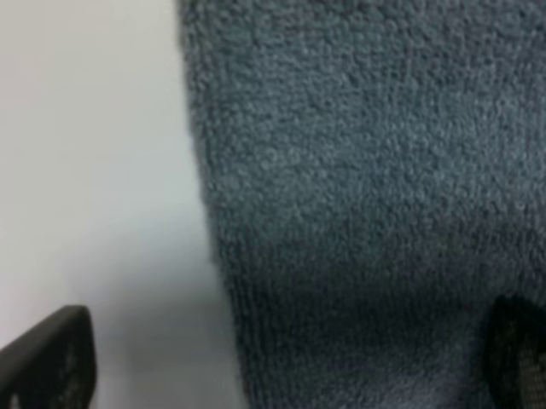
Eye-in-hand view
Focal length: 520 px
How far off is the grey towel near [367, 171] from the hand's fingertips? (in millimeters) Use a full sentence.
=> The Euclidean distance from the gripper fingertips to the grey towel near [367, 171] is 42 mm.
